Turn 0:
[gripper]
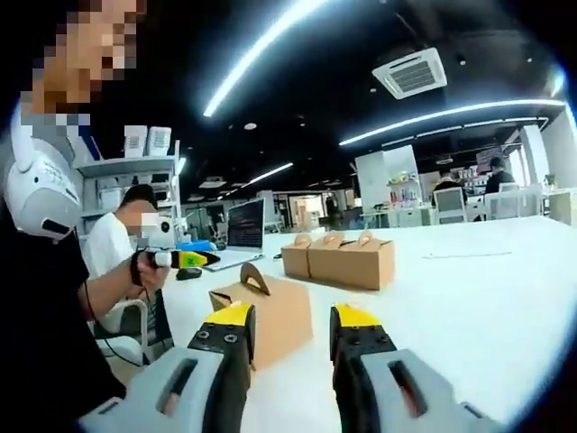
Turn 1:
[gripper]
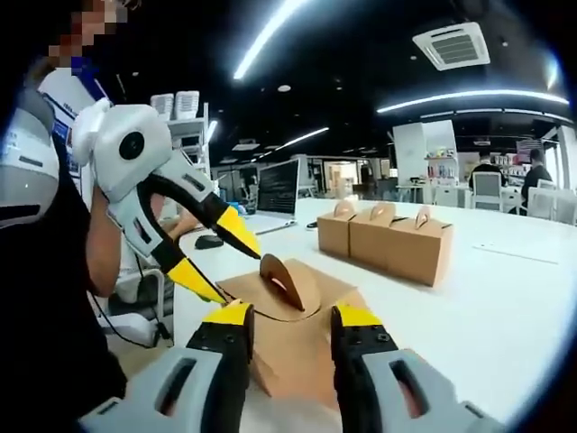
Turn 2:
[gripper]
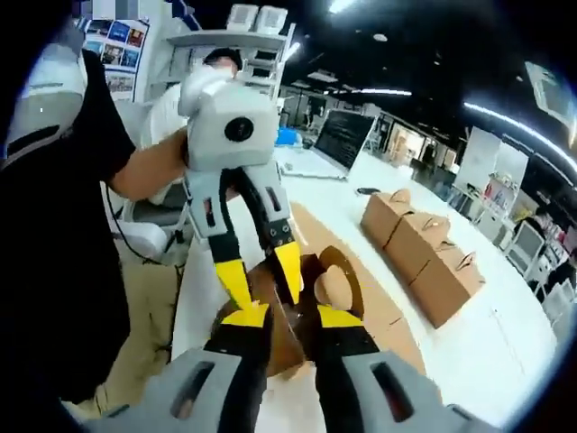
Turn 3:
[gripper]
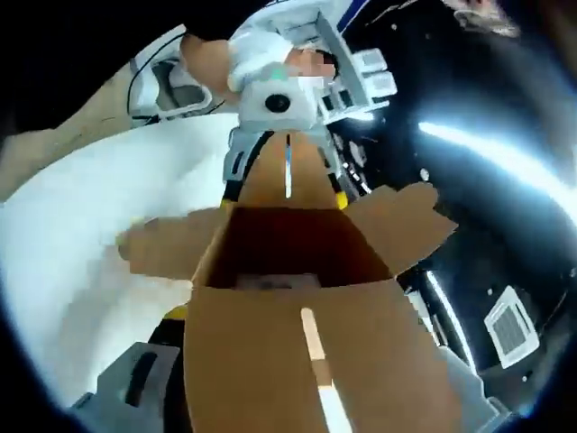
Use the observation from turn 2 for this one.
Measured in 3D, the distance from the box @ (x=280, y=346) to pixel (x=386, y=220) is thirty-one centimetres.
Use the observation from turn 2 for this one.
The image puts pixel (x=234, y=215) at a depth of thirty-six centimetres.
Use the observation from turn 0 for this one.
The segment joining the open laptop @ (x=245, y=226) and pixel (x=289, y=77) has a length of two hundred twenty centimetres.
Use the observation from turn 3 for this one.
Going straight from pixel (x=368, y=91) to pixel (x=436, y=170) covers one hundred sixty-nine centimetres.
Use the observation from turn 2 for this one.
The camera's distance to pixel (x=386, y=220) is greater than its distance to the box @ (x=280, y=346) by twenty-three centimetres.
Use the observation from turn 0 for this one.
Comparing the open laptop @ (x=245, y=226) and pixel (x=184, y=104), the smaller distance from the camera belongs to the open laptop @ (x=245, y=226).
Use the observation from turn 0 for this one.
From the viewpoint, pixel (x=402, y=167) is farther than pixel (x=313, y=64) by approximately one hundred seventy centimetres.
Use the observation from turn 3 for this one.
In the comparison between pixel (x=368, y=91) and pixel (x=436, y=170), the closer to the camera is pixel (x=368, y=91).
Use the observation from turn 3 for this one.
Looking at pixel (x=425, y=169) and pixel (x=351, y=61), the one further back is pixel (x=425, y=169).
